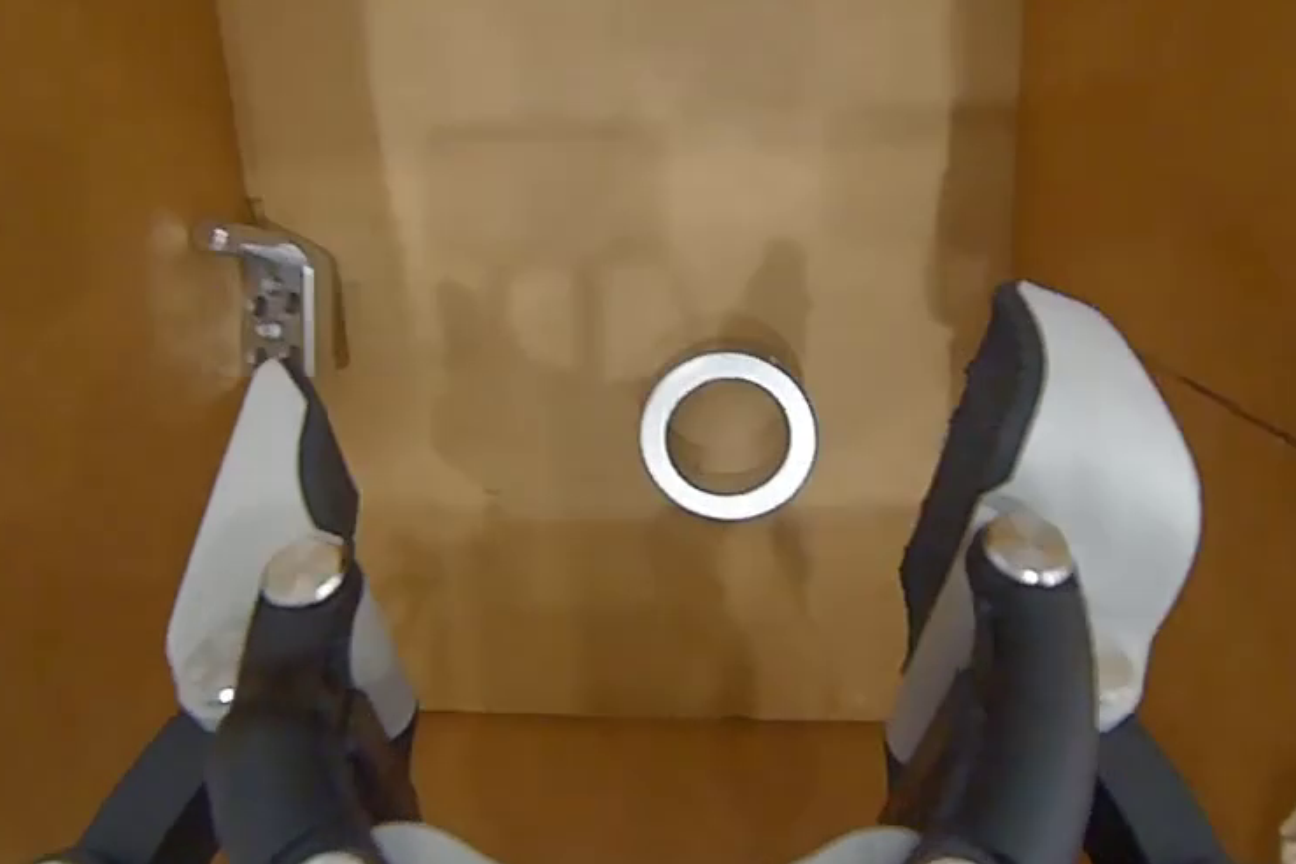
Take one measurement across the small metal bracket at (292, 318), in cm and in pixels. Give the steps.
Real size: about 4.5 cm
Edges: (253, 224), (317, 376)
Size in the image = sqrt((317 - 253)^2 + (376 - 224)^2) = 165 px
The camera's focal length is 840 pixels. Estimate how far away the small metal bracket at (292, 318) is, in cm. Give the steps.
Depth = focal length * real size / size in the image = 840 * 4.5 / 165 = 22.9 cm
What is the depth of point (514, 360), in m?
0.25
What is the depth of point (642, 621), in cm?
27.0
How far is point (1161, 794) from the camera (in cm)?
8.3
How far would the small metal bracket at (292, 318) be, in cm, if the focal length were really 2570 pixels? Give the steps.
Depth = focal length * real size / size in the image = 2570 * 4.5 / 165 = 70.1 cm
